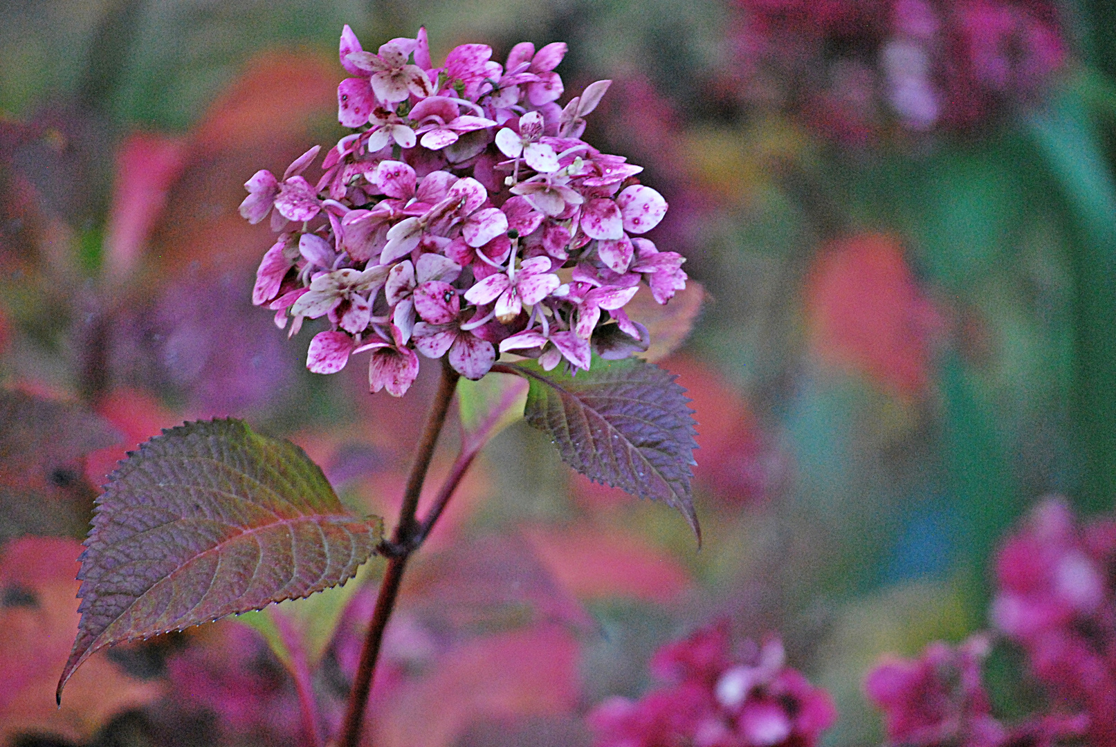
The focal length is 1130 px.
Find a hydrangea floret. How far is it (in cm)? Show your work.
Location: (461, 220)
Edges: (240, 209), (682, 260)
Size in pixels = √((682 - 240)² + (260 - 209)²) = 445 px
Physical size ≈ 11.3 cm
Distance = focal length × physical size / size in pixels = 1130 × 11.3 / 445 = 28.7 cm
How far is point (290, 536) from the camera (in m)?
0.293
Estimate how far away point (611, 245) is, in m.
0.291
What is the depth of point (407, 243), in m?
0.277
